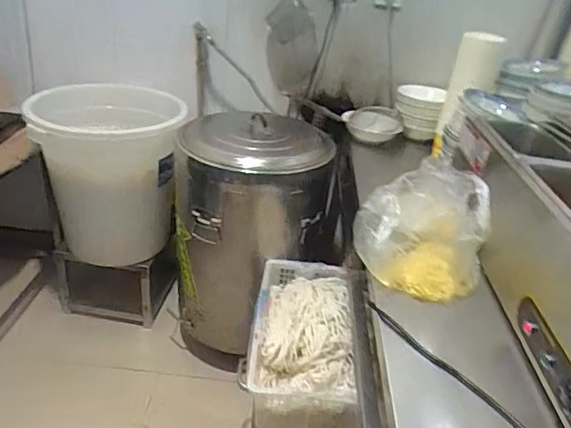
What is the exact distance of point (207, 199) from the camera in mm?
1368

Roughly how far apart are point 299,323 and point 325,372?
16.2cm

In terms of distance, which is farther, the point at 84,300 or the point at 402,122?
the point at 84,300

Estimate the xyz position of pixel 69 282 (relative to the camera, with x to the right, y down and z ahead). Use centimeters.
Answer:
(-91.0, 28.7, 195.7)

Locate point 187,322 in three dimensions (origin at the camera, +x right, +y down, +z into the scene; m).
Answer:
(-0.347, 0.385, 1.652)

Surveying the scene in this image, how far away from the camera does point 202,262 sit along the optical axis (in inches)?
57.14

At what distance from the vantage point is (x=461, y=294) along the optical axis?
0.863m

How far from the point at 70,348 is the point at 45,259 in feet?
1.916

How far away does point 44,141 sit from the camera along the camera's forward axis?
4.750 ft

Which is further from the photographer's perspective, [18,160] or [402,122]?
[18,160]

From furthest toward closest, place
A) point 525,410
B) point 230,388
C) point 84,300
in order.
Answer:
point 84,300
point 230,388
point 525,410

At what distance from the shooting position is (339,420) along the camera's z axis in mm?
1053

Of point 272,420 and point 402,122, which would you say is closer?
point 272,420

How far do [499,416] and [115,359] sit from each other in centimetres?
138.4

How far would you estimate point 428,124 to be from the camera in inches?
56.10

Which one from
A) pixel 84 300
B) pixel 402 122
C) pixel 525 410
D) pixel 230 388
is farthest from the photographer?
pixel 84 300

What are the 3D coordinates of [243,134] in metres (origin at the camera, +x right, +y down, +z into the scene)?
(-0.117, -0.223, 1.304)

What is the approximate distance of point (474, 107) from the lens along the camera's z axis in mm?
1222

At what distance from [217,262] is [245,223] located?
202 mm

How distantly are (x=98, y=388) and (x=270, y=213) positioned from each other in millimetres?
879

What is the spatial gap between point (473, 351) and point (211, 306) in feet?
2.942

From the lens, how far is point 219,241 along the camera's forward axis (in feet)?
4.504

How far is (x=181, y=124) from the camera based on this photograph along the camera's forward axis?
1.346 metres
